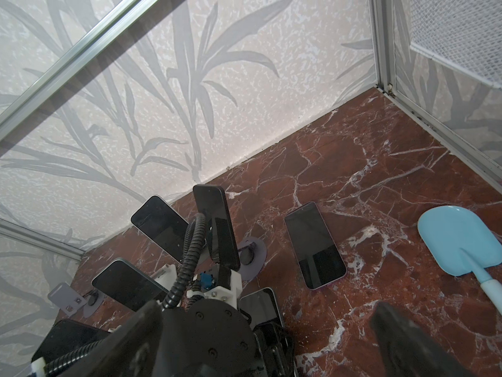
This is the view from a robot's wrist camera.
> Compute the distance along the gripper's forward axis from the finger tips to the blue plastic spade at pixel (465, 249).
5.9 in
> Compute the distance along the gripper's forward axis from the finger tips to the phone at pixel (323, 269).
7.7 in
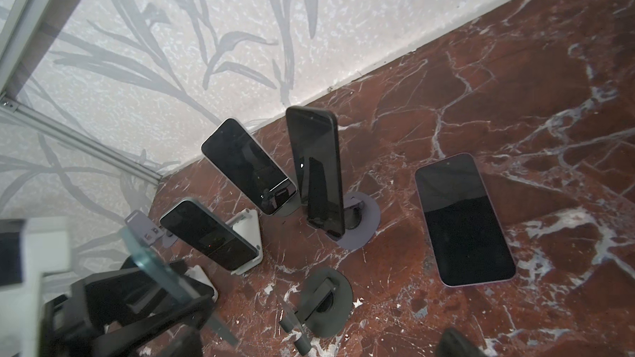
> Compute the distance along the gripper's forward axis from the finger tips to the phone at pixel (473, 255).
5.7 in
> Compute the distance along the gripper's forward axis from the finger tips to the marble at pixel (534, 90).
10.3 in
